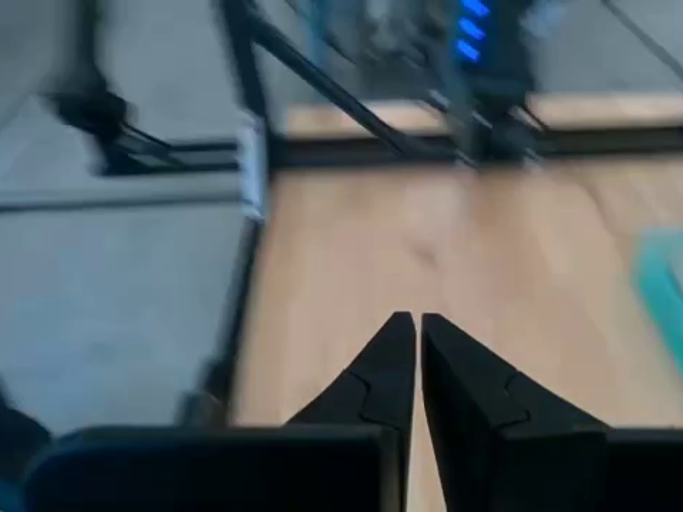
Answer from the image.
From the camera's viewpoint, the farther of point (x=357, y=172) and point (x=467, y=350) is point (x=357, y=172).
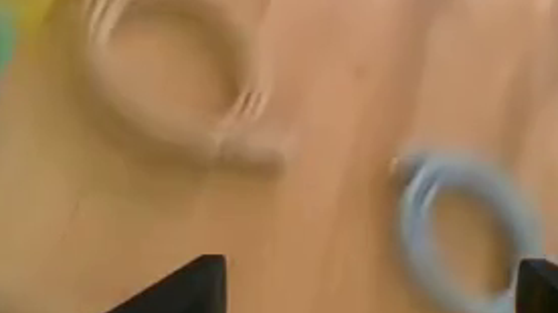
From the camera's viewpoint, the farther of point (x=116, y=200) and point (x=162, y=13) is point (x=162, y=13).
